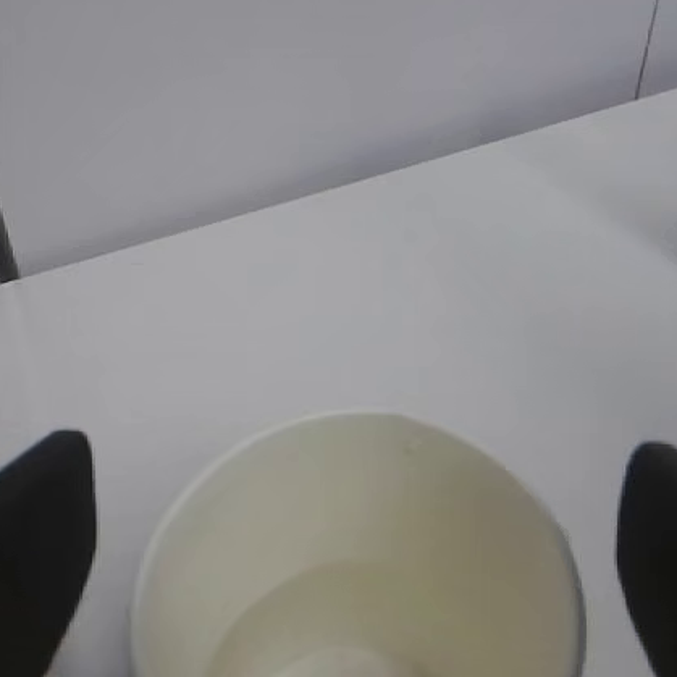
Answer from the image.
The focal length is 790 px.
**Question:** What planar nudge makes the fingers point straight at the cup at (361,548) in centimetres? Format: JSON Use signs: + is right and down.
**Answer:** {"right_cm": 0.0, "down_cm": 4.4}

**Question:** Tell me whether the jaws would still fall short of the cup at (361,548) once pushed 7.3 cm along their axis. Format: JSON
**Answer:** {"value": false}

